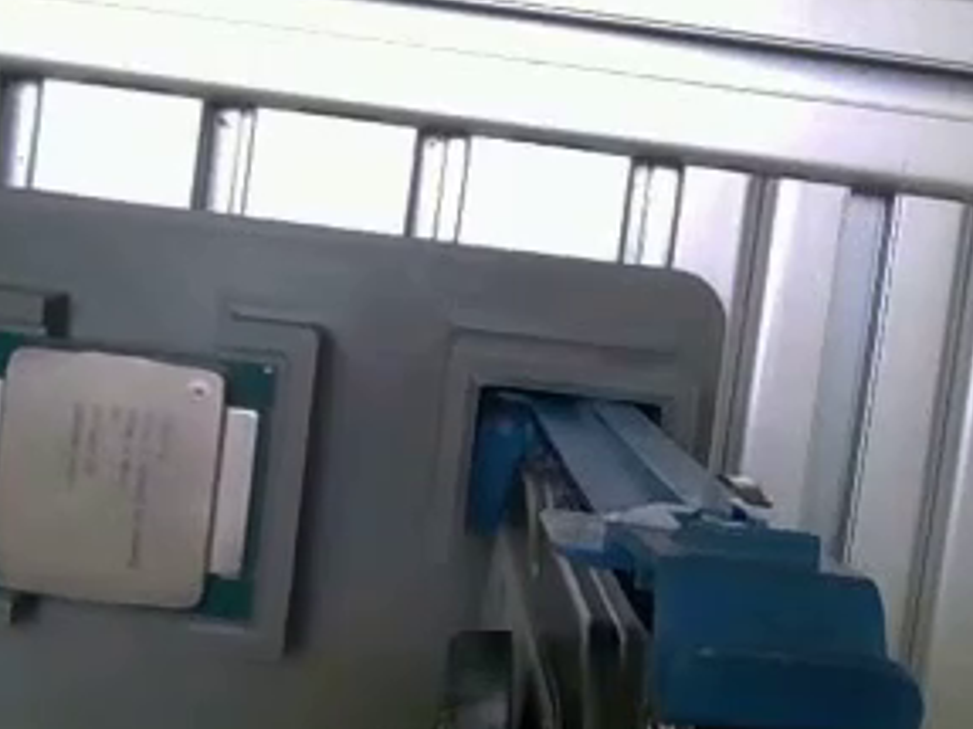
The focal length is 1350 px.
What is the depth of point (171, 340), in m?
0.239
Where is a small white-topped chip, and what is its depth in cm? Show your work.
Pixel: (110, 435)
Opposite edges: (91, 596), (119, 357)
Apparent size = √((119 − 91)² + (596 − 357)²) = 241 px
Real size ≈ 4.1 cm
Depth = focal length × real size / apparent size = 1350 × 4.1 / 241 = 23.0 cm
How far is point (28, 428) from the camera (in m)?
0.227
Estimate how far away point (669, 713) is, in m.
0.098
